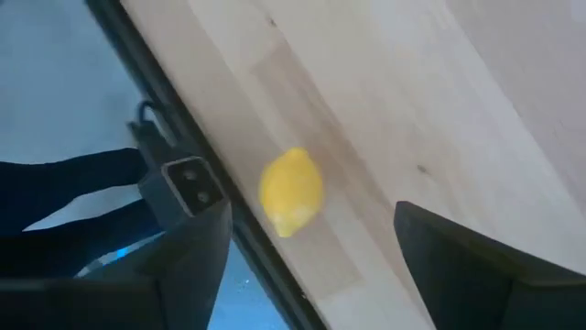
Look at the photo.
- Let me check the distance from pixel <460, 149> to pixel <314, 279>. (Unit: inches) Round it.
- Straight line: 5 in.
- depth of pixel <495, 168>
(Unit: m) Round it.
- The depth is 0.18 m.
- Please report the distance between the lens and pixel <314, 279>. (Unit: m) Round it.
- The depth is 0.22 m.
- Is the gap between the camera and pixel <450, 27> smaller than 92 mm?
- nope
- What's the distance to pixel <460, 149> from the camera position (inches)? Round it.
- I'd say 7 in.
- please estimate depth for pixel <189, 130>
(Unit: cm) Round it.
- That's 23 cm.
